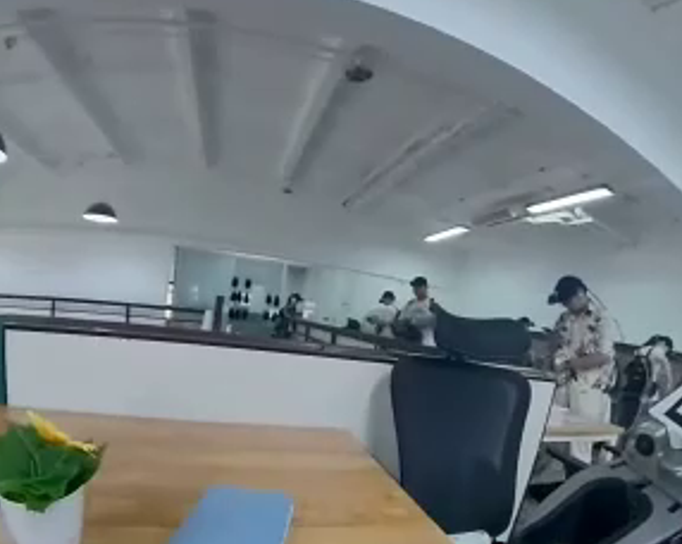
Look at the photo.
Tell me the distance between the camera and point <506, 134>.
About 12.4 ft.

how far away is point <621, 146> from the camera in this shot
About 5.2 ft.

From the camera's point of view, is point <375, 165> or point <544, 77> farther away?
Point <375, 165>.

